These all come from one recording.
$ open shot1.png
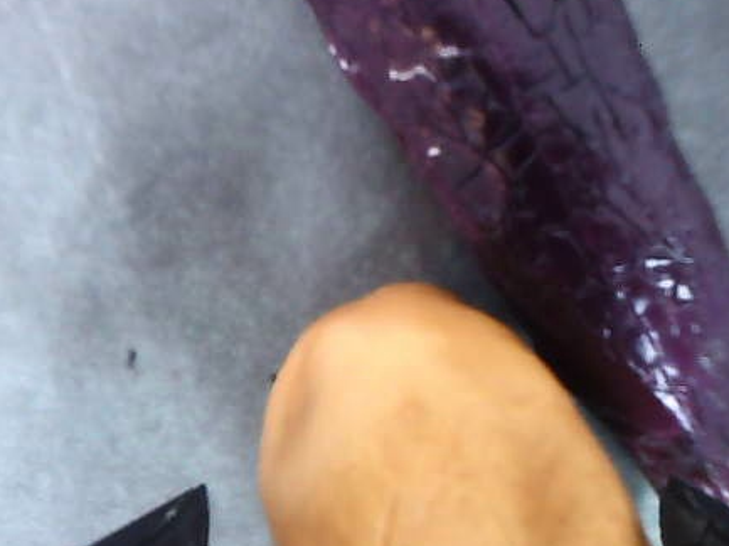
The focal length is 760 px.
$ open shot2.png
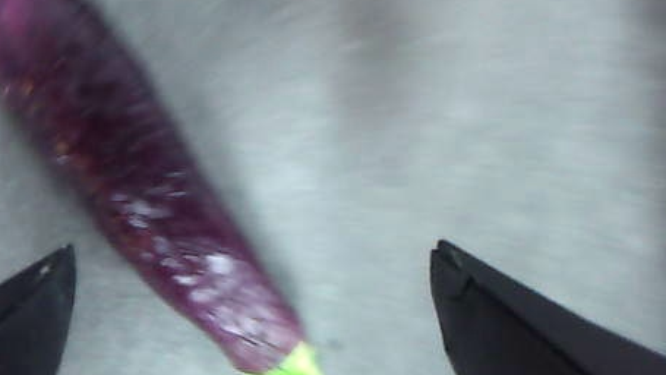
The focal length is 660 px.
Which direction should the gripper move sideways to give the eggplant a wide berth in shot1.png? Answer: left
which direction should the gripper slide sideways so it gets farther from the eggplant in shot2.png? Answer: right
